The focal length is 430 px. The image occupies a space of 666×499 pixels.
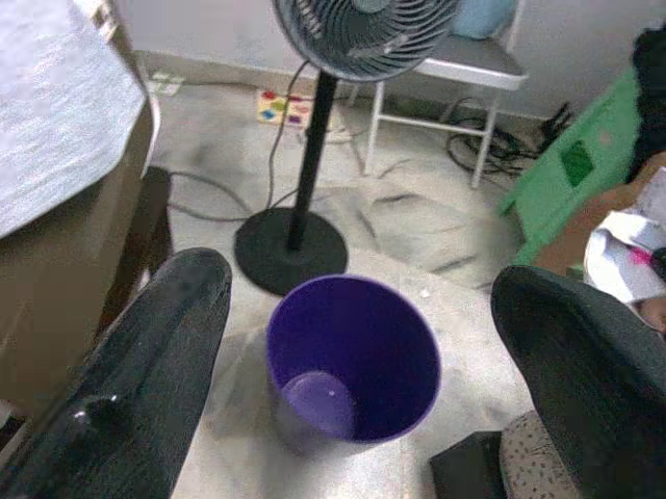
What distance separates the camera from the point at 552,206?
1.17 metres

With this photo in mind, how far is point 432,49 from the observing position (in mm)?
603

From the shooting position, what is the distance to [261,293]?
3.304ft

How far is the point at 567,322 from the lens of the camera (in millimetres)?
74

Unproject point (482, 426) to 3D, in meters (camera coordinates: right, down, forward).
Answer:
(0.318, 0.384, 0.942)

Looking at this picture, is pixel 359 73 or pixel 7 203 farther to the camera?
pixel 359 73

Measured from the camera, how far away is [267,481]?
77.9 cm

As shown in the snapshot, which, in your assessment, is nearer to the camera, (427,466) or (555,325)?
(555,325)

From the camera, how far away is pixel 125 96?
0.32 m

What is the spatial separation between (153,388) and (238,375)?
87.1 cm

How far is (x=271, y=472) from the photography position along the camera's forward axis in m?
0.79

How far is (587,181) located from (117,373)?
1.20m

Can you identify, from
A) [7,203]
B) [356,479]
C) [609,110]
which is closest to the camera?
[7,203]

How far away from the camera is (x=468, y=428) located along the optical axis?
93.2cm

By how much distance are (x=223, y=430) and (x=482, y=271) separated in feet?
2.70

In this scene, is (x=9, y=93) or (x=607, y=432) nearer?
(x=607, y=432)

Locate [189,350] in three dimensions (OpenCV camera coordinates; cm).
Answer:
(-2.7, 1.7, 7.5)

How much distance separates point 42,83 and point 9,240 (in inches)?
3.52

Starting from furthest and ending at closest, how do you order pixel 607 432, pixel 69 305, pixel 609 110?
1. pixel 609 110
2. pixel 69 305
3. pixel 607 432

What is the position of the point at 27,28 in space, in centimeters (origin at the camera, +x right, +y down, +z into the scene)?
(-17.0, -12.4, 22.9)

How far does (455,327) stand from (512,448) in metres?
0.43

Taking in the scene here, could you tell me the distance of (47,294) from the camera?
0.878ft

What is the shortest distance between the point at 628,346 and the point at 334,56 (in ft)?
2.03
